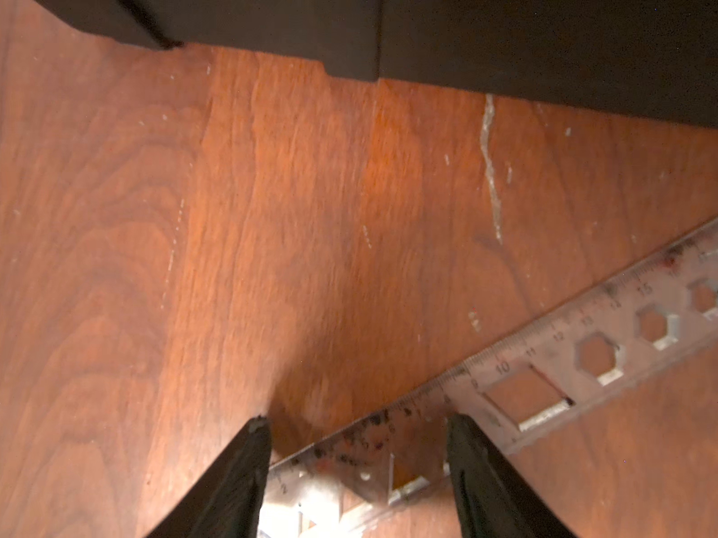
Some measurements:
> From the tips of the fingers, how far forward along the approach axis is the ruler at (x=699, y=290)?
2.0 centimeters
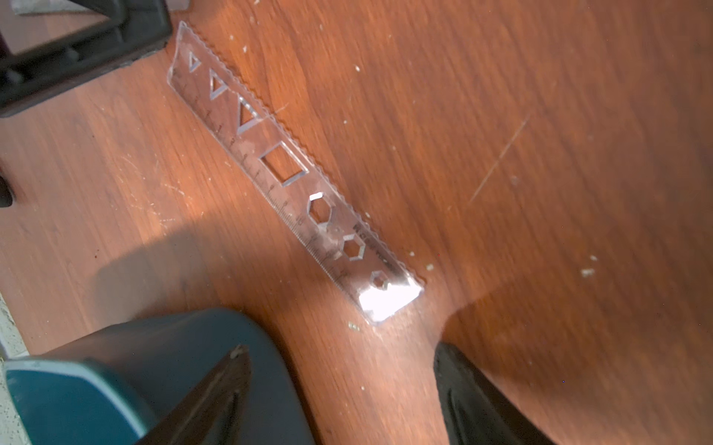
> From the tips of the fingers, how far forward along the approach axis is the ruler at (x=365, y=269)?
2.5 centimeters
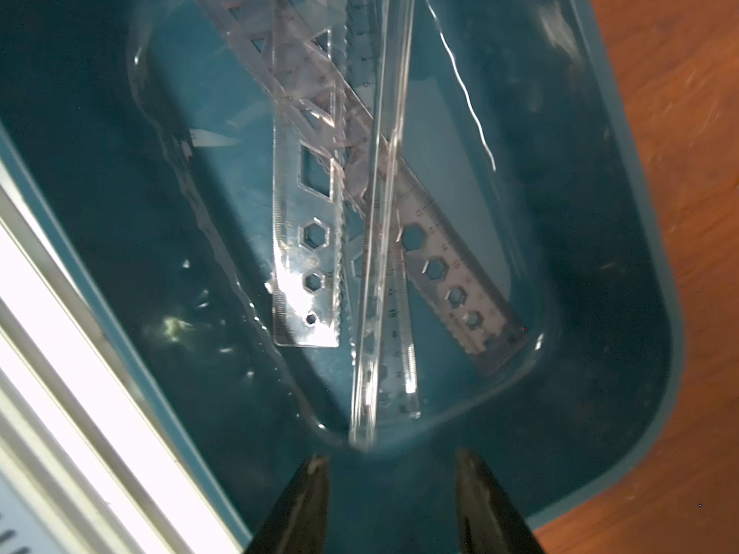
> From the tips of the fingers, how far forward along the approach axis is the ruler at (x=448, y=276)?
9.2 centimeters
